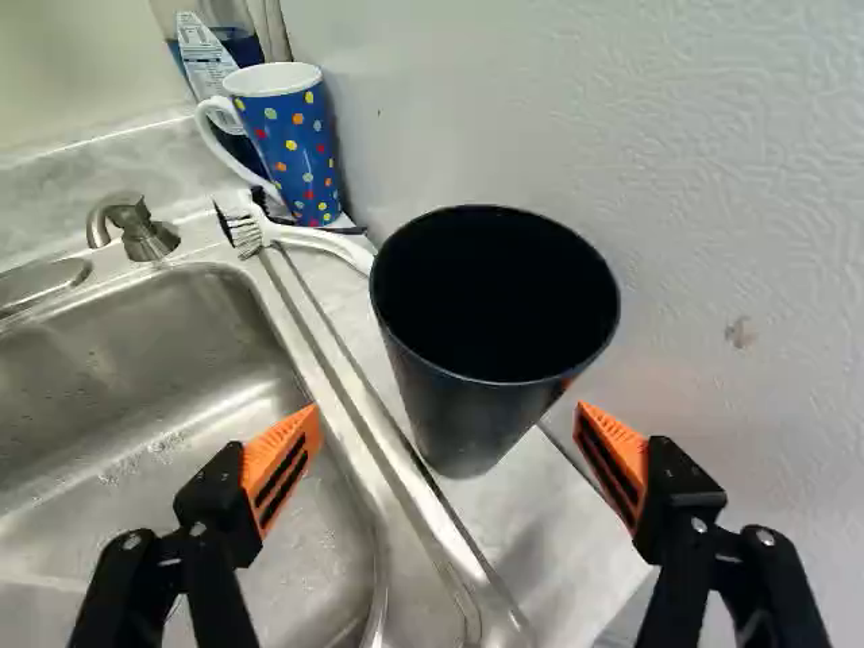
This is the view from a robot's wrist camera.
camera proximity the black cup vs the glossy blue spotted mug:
the black cup
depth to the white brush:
33 cm
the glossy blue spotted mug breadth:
12 cm
